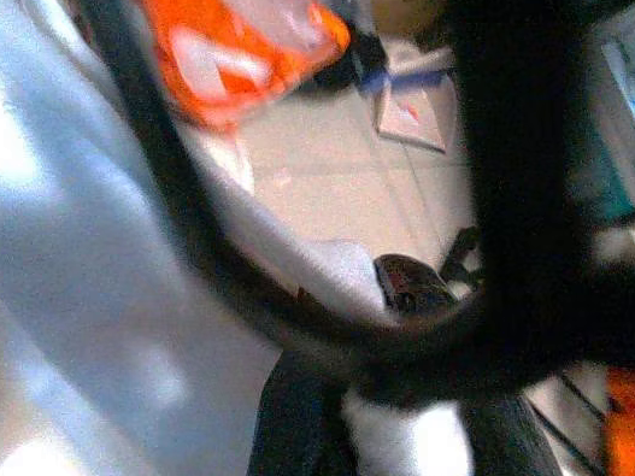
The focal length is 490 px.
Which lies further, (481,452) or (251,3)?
(251,3)

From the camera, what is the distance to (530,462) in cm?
5.5

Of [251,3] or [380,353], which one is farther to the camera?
[251,3]

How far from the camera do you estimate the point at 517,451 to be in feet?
0.181

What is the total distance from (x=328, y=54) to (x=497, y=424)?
2.304ft

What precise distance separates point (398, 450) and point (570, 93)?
0.044m

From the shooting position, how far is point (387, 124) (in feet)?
3.686

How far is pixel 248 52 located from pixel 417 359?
2.164ft

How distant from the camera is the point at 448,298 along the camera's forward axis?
68 mm

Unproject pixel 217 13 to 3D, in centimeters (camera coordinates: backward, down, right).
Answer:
(-62.6, -29.1, -13.0)

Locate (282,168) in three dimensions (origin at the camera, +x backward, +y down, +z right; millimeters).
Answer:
(-938, -135, -68)

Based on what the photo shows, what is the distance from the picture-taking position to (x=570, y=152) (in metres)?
0.049

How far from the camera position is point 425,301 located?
2.78 inches

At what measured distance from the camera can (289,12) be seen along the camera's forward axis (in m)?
0.711

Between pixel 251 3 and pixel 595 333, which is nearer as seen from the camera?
pixel 595 333

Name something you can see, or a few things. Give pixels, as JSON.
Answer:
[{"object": "thick hanger wire", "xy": [512, 187]}]

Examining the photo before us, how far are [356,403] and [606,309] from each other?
3.2 centimetres

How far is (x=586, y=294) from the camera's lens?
0.048 meters
